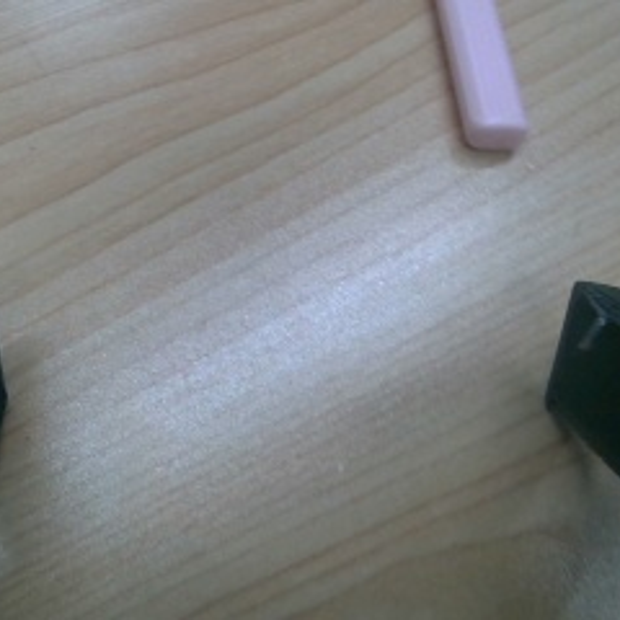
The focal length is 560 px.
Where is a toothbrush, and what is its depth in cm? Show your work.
Location: (484, 68)
Edges: (449, 81), (512, 67)
Span in pixels = √((512 − 449)² + (81 − 67)²) = 65 px
True span ≈ 1.3 cm
Distance = focal length × true span / span in pixels = 560 × 1.3 / 65 = 11.2 cm
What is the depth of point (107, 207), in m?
0.113
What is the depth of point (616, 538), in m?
0.091
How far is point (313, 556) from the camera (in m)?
0.090
